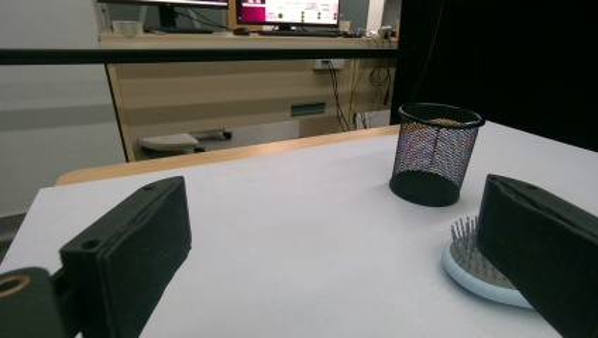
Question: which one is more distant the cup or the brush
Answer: the cup

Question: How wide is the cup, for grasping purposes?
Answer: approx. 77 mm

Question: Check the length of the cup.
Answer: approx. 126 mm

